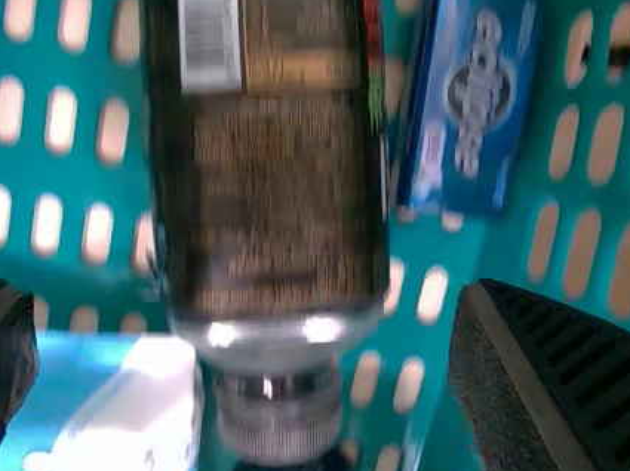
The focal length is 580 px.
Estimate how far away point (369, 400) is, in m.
0.23
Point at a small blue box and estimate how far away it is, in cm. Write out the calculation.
Location: (466, 95)
Endpoints: (406, 86), (525, 109)
Apparent size = √((525 - 406)² + (109 - 86)²) = 121 px
Physical size ≈ 3.9 cm
Depth = focal length × physical size / apparent size = 580 × 3.9 / 121 = 18.7 cm
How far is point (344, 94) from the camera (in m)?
0.14
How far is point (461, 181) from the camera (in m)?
0.19
